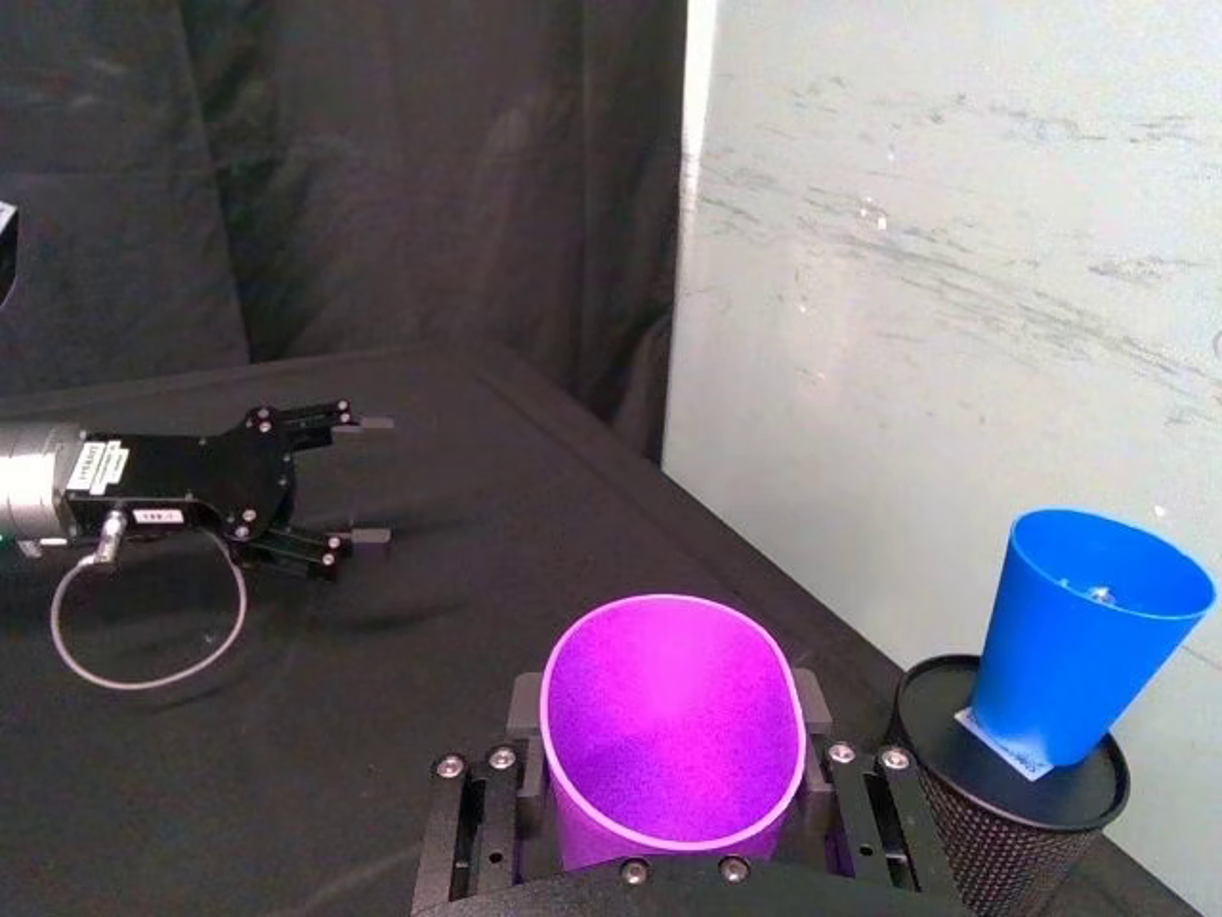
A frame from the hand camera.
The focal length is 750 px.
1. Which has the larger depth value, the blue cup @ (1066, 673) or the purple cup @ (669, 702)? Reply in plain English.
Seen from the camera, of the blue cup @ (1066, 673) and the purple cup @ (669, 702) the further one is the blue cup.
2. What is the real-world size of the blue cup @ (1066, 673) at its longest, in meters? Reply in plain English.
The span of the blue cup @ (1066, 673) along its longest direction is 0.09 m.
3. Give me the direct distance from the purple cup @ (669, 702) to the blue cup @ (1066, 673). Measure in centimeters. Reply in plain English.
The estimated distance from the blue cup @ (1066, 673) to the purple cup @ (669, 702) is 17 cm.
